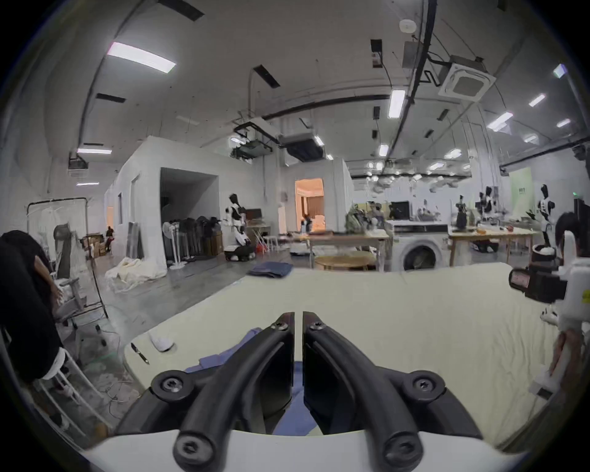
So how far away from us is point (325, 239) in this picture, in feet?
5.7 ft

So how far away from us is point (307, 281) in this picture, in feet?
3.3 ft

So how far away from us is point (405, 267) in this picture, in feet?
4.8 ft

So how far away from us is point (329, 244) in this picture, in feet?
5.7 ft

